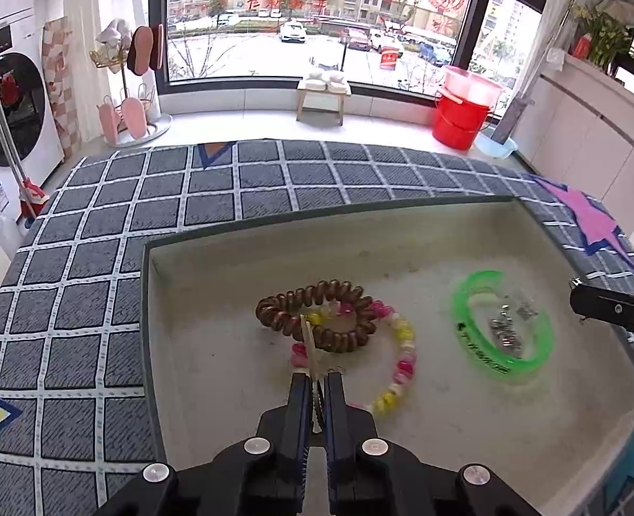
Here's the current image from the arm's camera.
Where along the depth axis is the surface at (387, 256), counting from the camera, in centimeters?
21.1 cm
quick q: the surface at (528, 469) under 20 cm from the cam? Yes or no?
Yes
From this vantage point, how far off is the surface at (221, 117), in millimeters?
1620 mm
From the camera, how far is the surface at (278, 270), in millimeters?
189 mm
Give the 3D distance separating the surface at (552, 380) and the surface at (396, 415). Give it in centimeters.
11.8 cm
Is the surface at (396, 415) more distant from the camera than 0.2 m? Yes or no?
No
